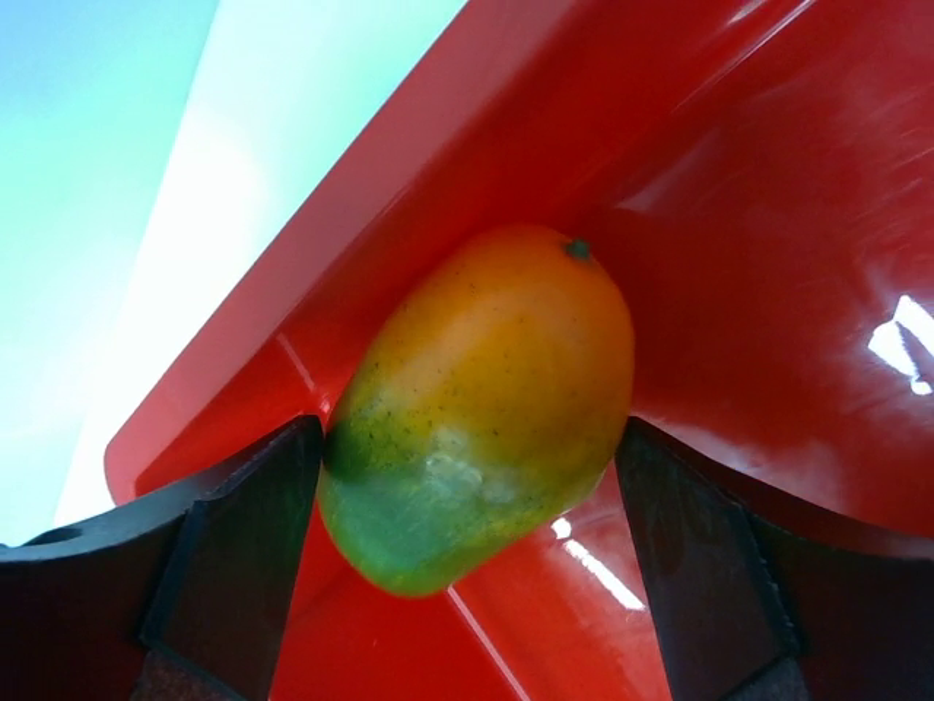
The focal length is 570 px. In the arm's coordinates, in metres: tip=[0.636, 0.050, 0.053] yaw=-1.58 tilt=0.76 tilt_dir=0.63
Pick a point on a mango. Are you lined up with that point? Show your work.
Mango: pixel (483, 395)
Where the gripper would land if lowered vertically: (466, 431)
Error right in the picture ≈ 0.018 m
Error up in the picture ≈ 0.020 m
Picture right, in the arm's axes = (cos(yaw), sin(yaw)) = (cos(-1.58), sin(-1.58)) = (-0.009, -1.000)
Picture up, in the arm's axes = (-sin(yaw), cos(yaw)) = (1.000, -0.009)
Move = error right × picture right + error up × picture up = 0.018 × (-0.009, -1.000) + 0.020 × (1.000, -0.009) = (0.020, -0.018) m
New position = tip + move = (0.636, 0.050) + (0.020, -0.018) = (0.656, 0.032) m
Distance to move = √(0.020² + (-0.018)²) = 0.027 m
Lined up (within 0.02 m)? 0.027 ≥ 0.02, so no
